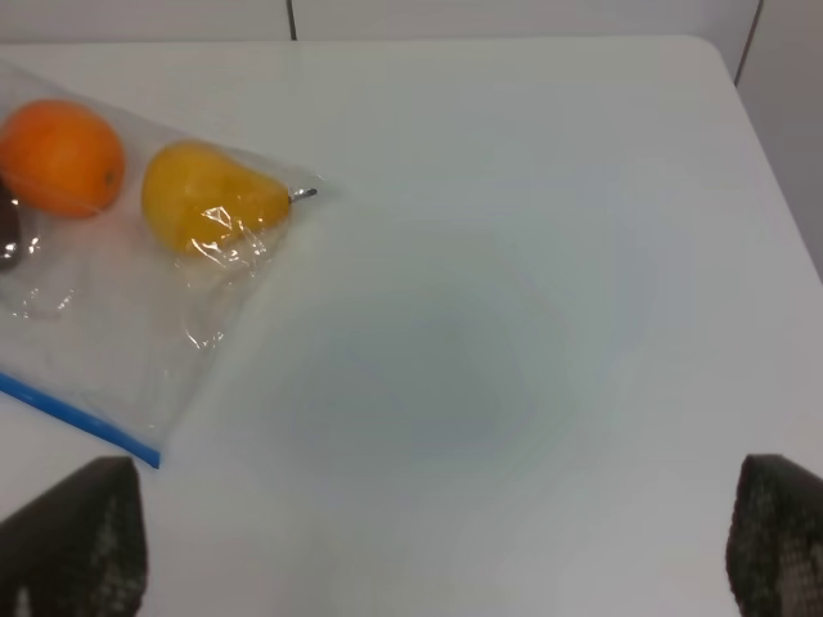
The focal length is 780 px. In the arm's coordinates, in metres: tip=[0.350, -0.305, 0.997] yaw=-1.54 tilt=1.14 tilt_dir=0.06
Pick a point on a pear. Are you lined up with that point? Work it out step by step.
Pear: pixel (203, 196)
Going straight down, the gripper lands: below the image
Gap right in the image ≈ -0.134 m
Gap up in the image ≈ 0.331 m
Image right, in the arm's axes = (cos(yaw), sin(yaw)) = (cos(-1.54), sin(-1.54)) = (0.031, -1.000)
Image up, in the arm's axes = (-sin(yaw), cos(yaw)) = (1.000, 0.031)
Move = gap right * image right + gap up * image up = -0.134 * (0.031, -1.000) + 0.331 * (1.000, 0.031) = (0.327, 0.144) m
New position = tip + move = (0.350, -0.305) + (0.327, 0.144) = (0.677, -0.161) m
Length of the move = sqrt(0.327^2 + 0.144^2) = 0.357 m
Lined up (within 0.02 m)? 0.357 >= 0.02, so no
